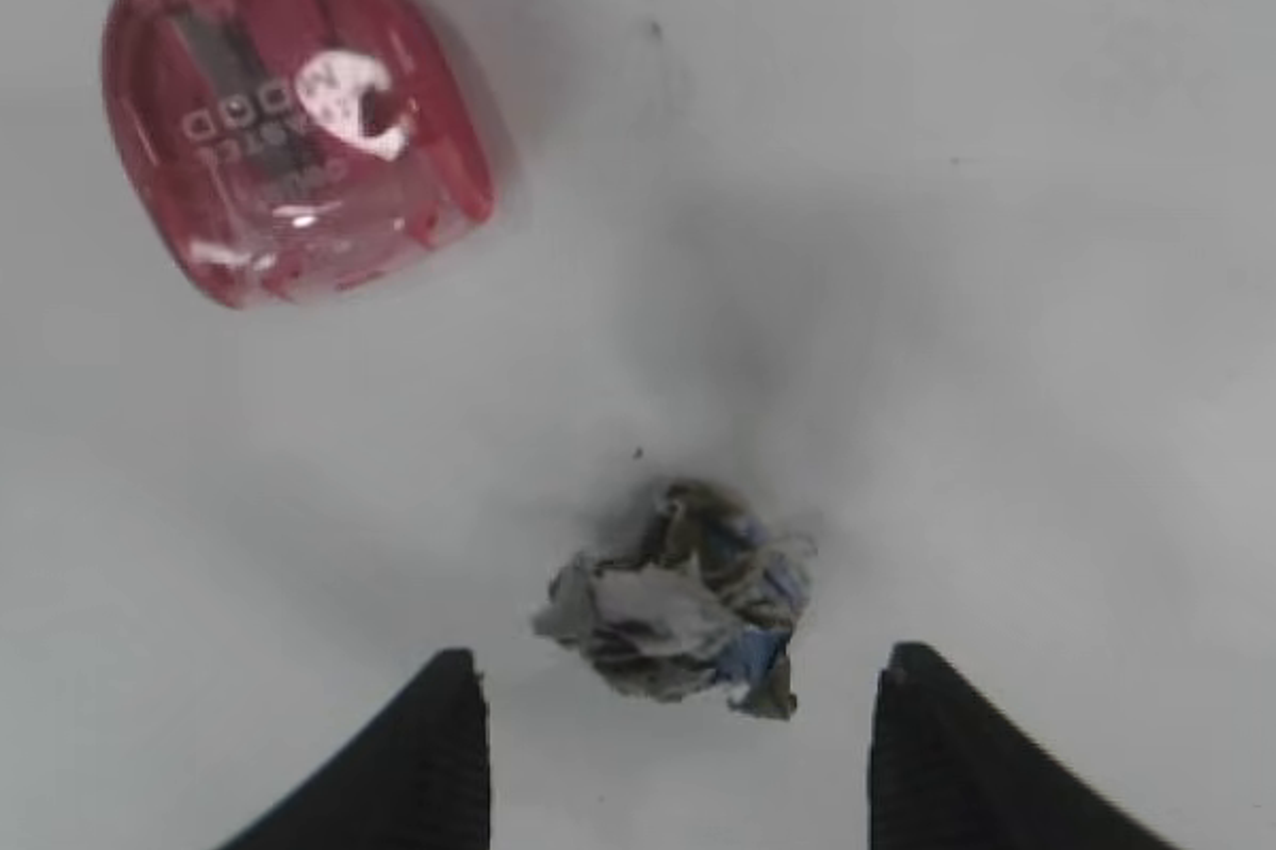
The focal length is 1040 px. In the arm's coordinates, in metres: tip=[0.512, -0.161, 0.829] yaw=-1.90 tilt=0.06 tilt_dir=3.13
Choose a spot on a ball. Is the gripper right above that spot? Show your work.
Ball: at (678, 610)
Spot straight below the gripper: (672, 630)
Offset right in the picture ≈ 0.001 m
Offset up in the picture ≈ 0.004 m
Picture right, in the arm's axes = (cos(yaw), sin(yaw)) = (cos(-1.90), sin(-1.90)) = (-0.323, -0.946)
Picture up, in the arm's axes = (-sin(yaw), cos(yaw)) = (0.946, -0.323)
Move = offset right * picture right + offset up * picture up = 0.001 * (-0.323, -0.946) + 0.004 * (0.946, -0.323) = (0.003, -0.002) m
Goal = tip + move = (0.512, -0.161) + (0.003, -0.002) = (0.515, -0.163) m
Distance to move = sqrt(0.003^2 + (-0.002)^2) = 0.004 m
Lined up (within 0.02 m)? 0.004 < 0.02, so yes
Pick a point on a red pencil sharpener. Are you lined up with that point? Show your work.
Red pencil sharpener: at (301, 137)
Spot straight below the gripper: (672, 630)
Offset right in the picture ≈ -0.041 m
Offset up in the picture ≈ 0.055 m
Picture right, in the arm's axes = (cos(yaw), sin(yaw)) = (cos(-1.90), sin(-1.90)) = (-0.323, -0.946)
Picture up, in the arm's axes = (-sin(yaw), cos(yaw)) = (0.946, -0.323)
Move = offset right * picture right + offset up * picture up = -0.041 * (-0.323, -0.946) + 0.055 * (0.946, -0.323) = (0.065, 0.021) m
Goal = tip + move = (0.512, -0.161) + (0.065, 0.021) = (0.577, -0.140) m
Distance to move = sqrt(0.065^2 + 0.021^2) = 0.068 m
Lined up (within 0.02 m)? 0.068 >= 0.02, so no
